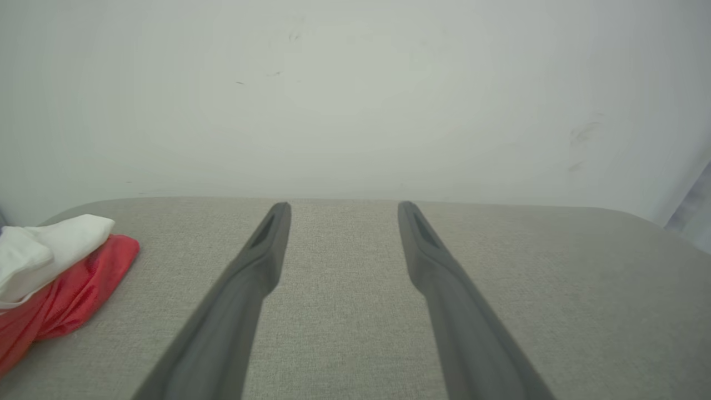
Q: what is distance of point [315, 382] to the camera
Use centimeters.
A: approximately 20.4 centimeters
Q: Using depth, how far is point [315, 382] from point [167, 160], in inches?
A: approximately 22.9 inches
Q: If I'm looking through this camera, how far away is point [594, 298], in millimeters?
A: approximately 301 millimeters
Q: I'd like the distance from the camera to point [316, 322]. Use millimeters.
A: approximately 247 millimeters
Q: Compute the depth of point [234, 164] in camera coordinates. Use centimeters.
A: approximately 61.1 centimeters
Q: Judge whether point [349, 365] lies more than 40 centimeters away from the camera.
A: no
